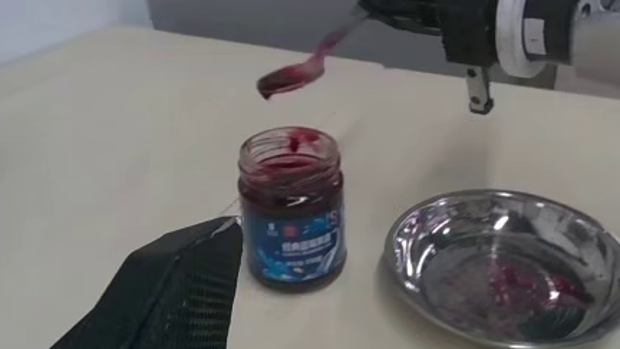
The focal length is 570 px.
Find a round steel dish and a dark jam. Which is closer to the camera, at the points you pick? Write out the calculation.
Round steel dish: pixel (505, 267), depth ≈ 34.0 cm
Dark jam: pixel (289, 184), depth ≈ 28.4 cm
Compare the depths: 28.4 < 34.0
Closer to the camera: dark jam
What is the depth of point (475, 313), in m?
0.31
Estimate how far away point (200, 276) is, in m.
0.08
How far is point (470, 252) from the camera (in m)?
0.35
